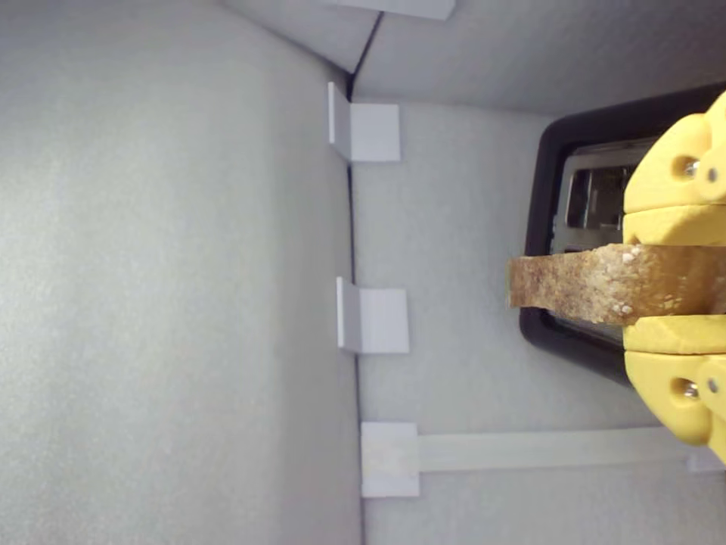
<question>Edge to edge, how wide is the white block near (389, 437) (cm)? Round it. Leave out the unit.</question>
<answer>6</answer>
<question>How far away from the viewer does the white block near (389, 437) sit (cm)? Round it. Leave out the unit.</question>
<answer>58</answer>
